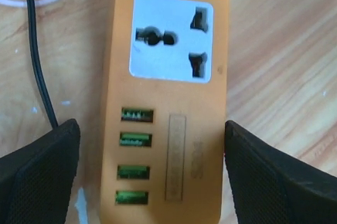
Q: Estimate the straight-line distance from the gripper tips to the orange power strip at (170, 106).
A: ~0.022 meters.
